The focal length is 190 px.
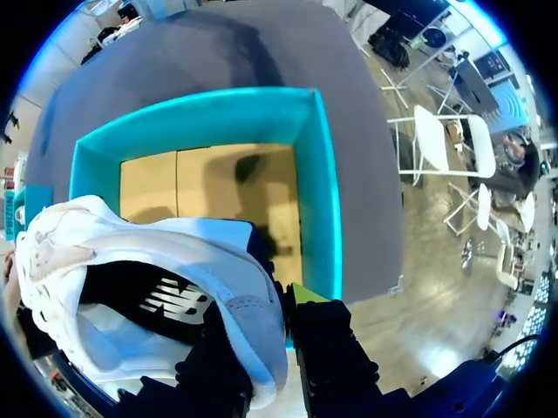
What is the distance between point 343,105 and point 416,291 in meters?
1.78

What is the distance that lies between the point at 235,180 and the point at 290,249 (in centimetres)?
14.8

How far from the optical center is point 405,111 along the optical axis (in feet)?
4.07

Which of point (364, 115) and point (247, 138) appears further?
point (364, 115)

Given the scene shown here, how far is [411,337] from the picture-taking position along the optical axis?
1.28 m

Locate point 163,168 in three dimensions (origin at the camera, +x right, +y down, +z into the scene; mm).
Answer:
(-209, -82, 285)

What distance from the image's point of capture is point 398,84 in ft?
4.08

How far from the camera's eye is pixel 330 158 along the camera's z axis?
6.85 inches

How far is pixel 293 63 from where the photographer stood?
1.029 feet

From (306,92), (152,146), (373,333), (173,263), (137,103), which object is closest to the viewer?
(173,263)

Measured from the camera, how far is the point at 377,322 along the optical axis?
1216 mm

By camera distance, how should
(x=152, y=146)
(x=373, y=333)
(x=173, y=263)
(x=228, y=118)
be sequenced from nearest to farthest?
(x=173, y=263)
(x=228, y=118)
(x=152, y=146)
(x=373, y=333)

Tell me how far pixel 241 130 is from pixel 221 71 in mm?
198

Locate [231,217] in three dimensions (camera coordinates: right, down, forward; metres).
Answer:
(-0.076, 0.006, 0.299)

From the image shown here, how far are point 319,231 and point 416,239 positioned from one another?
154.4cm

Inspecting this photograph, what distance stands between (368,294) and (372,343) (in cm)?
152.3

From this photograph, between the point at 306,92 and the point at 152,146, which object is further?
the point at 152,146

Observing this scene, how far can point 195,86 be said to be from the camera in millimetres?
292

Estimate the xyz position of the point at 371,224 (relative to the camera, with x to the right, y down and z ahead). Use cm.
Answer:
(18.8, 2.2, 33.3)

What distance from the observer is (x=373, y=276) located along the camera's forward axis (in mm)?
336

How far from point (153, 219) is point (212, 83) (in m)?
0.30

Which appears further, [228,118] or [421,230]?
[421,230]

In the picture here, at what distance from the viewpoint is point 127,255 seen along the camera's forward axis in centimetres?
8.0
